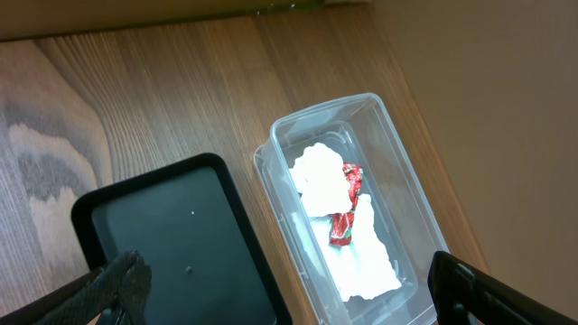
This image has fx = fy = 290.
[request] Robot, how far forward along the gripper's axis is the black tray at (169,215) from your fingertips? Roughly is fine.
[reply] Roughly 252 millimetres
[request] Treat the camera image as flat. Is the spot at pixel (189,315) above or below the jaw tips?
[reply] Below
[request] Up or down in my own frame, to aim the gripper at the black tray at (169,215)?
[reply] Down
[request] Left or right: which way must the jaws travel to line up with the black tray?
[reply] Left
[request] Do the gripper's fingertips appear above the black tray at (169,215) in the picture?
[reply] No
